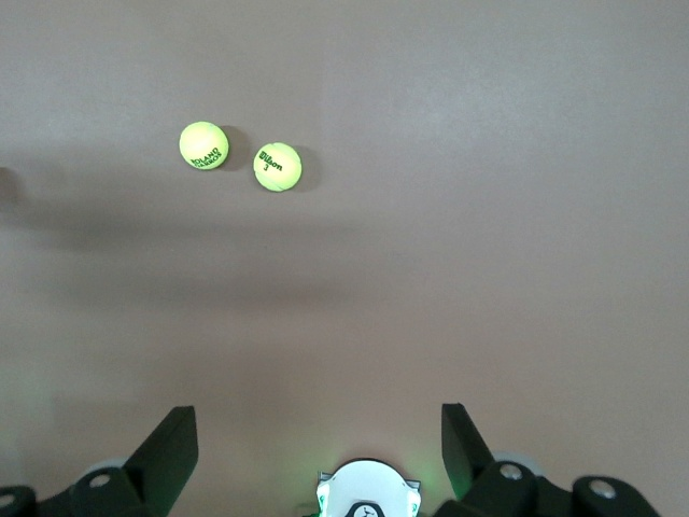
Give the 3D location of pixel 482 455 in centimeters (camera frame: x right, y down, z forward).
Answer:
(3.8, 5.4, 11.5)

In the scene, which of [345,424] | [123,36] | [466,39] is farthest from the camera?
[345,424]

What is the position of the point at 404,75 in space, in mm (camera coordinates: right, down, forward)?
(82, -265, 596)

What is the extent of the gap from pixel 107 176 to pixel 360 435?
0.616 metres

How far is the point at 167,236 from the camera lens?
685 millimetres

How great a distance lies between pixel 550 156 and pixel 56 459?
1052mm

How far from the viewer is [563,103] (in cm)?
58.7

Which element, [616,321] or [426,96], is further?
[616,321]

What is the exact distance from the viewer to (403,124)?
2.010ft

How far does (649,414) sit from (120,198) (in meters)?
0.945

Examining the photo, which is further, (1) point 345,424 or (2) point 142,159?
(1) point 345,424

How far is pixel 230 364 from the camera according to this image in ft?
2.405

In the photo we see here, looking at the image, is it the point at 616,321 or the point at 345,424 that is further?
the point at 345,424

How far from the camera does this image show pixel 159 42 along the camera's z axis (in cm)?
61.4

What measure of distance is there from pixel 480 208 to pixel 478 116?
5.24 inches

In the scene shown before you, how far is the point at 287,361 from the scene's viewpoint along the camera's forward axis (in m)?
0.722

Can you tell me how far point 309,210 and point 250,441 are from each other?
445 millimetres

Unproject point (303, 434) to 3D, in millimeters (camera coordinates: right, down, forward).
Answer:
(-80, 317, 755)

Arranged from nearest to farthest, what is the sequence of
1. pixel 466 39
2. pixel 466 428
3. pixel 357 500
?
pixel 466 428 < pixel 466 39 < pixel 357 500

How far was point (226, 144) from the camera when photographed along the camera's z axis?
0.610 metres

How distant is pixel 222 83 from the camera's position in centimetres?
62.0

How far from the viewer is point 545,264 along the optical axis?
643mm

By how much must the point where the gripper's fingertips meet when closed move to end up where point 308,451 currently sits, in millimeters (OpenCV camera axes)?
(-60, 292, 599)

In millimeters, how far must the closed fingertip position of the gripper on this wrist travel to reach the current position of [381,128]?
523

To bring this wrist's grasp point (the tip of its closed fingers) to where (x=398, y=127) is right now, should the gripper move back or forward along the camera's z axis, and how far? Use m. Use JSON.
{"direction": "forward", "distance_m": 0.450}

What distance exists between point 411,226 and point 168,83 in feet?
1.410

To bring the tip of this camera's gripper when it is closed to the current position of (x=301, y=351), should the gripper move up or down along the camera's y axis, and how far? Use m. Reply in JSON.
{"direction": "down", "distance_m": 0.097}
